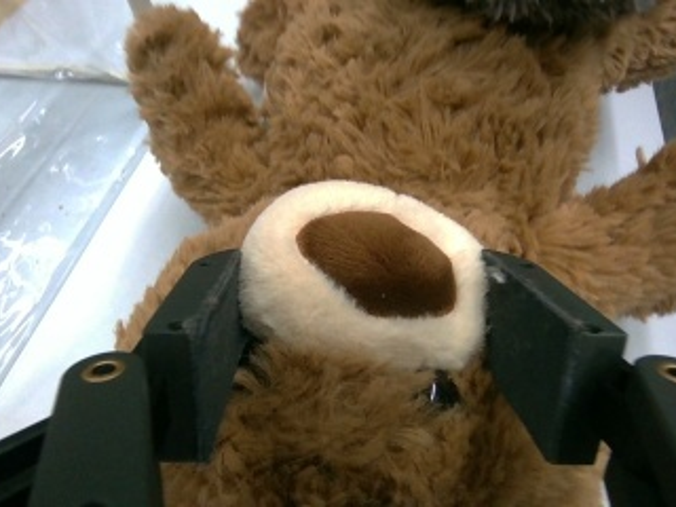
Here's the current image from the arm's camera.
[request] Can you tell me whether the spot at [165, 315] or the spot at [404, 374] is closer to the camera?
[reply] the spot at [165, 315]
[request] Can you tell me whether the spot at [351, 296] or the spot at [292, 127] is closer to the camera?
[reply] the spot at [351, 296]
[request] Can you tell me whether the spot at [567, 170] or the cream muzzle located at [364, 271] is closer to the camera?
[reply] the cream muzzle located at [364, 271]
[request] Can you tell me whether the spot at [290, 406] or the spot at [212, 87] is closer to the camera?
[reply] the spot at [290, 406]
